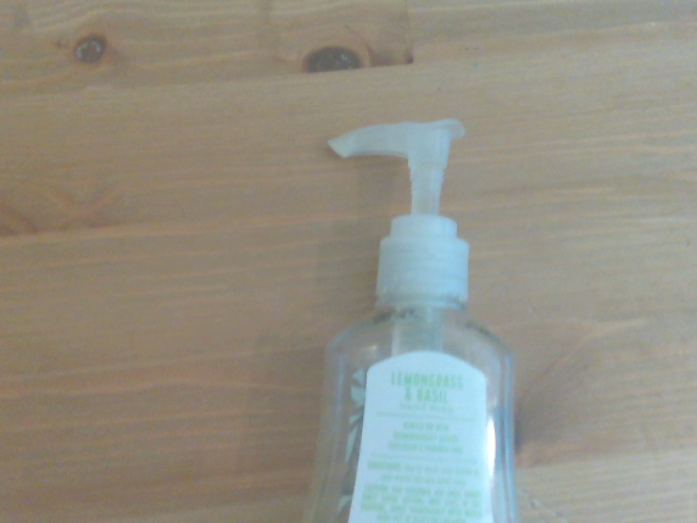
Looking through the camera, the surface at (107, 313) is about 23.4 cm away.
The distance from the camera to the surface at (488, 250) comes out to 24.6 cm.
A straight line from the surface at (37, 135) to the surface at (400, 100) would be 12.1 cm long.
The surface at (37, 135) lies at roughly 24.2 cm from the camera.
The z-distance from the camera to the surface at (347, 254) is 24.3 cm.
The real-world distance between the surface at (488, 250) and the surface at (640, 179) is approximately 5.8 cm.
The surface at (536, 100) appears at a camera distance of 25.7 cm.
